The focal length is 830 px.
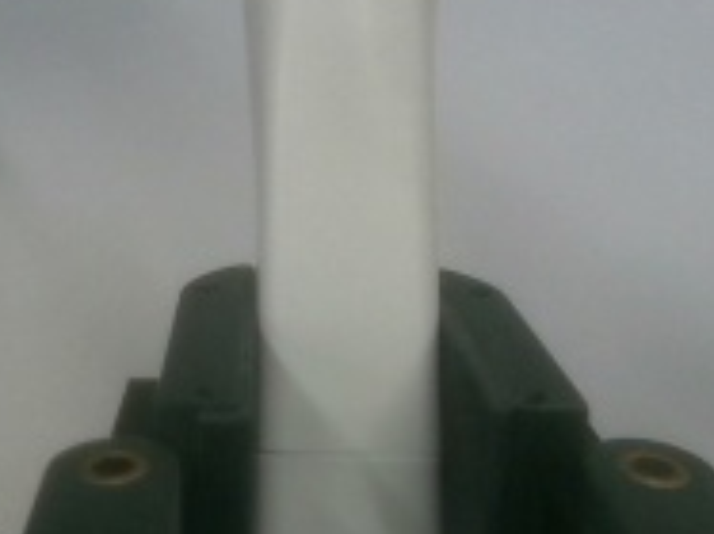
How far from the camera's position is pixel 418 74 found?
9.0cm

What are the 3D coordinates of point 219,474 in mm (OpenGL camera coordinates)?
(-12, -18, -70)

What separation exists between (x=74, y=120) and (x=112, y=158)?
0.023 meters

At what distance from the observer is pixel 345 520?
0.083 m

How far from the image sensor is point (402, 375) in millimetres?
85

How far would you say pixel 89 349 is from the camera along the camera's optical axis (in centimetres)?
19.1

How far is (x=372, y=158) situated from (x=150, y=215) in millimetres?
147

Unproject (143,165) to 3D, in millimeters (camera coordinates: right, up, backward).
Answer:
(-62, 29, -233)

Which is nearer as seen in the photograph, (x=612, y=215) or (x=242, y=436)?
(x=242, y=436)

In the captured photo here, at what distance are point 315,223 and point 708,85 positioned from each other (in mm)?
214

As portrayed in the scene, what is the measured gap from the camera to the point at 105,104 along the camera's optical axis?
0.825 feet

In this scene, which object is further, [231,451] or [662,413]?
[662,413]

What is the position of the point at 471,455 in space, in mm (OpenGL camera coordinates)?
(10, -17, -77)

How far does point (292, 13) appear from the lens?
0.284 feet

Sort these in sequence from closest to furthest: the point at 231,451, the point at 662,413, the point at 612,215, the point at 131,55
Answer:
1. the point at 231,451
2. the point at 662,413
3. the point at 612,215
4. the point at 131,55

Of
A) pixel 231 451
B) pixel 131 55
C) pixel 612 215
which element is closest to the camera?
pixel 231 451

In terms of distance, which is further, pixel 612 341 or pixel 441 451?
pixel 612 341

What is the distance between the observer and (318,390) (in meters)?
0.083

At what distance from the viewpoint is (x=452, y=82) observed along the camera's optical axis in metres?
0.261

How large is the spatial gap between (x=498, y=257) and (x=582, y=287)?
0.069 ft

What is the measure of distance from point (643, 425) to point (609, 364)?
0.63 inches

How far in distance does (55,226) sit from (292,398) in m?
0.155

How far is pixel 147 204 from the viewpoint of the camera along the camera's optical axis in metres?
0.223
